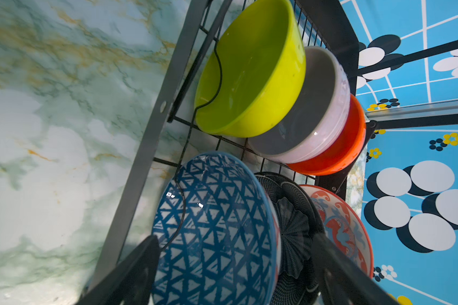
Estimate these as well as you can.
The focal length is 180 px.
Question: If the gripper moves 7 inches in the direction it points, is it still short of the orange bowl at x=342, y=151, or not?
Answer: no

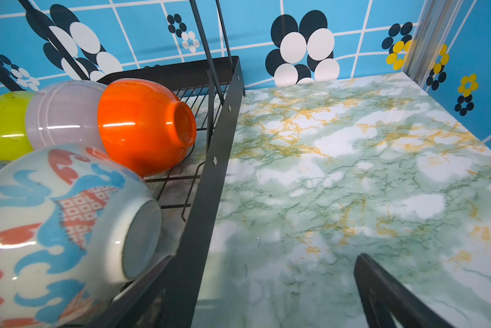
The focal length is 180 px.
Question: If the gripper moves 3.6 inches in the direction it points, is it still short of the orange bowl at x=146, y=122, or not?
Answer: yes

